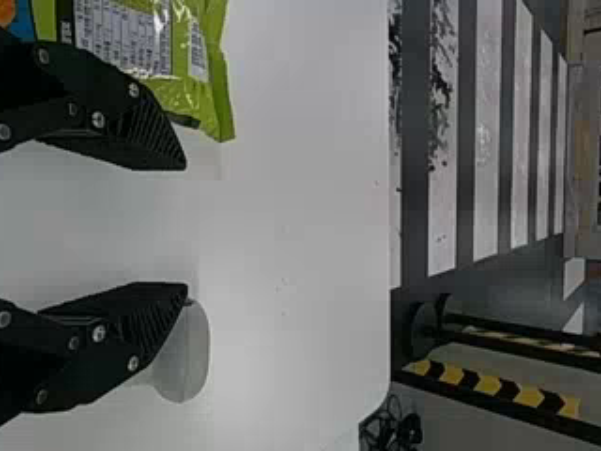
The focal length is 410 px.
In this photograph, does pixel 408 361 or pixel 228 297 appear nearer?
pixel 228 297

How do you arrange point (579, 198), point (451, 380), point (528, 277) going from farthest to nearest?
point (579, 198) > point (528, 277) > point (451, 380)

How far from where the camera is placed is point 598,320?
28.475 feet

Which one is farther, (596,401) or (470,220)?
(470,220)

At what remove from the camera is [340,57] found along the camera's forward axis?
0.482 metres

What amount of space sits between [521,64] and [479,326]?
2546 mm

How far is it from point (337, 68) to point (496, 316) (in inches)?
135.47

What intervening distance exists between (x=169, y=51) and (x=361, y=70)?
310 millimetres

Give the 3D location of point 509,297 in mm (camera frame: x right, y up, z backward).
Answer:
(1906, -659, -3618)

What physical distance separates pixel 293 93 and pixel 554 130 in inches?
212.60

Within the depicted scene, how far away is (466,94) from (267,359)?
274.3cm

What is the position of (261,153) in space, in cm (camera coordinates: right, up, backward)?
(-3.7, 7.1, -40.1)

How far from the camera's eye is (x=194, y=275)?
350 millimetres

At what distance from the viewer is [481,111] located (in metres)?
2.919

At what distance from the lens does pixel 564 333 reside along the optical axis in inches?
84.06

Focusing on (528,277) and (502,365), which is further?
(528,277)

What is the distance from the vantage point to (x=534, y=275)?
4.250 meters

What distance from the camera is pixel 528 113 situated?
150.84 inches

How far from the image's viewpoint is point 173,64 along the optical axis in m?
0.264

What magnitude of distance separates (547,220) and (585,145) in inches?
86.41

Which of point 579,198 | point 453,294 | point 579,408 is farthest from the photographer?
point 579,198

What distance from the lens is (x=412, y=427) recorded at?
2.175 metres

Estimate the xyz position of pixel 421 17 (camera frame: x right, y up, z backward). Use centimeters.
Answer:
(66.4, 113.7, -219.0)
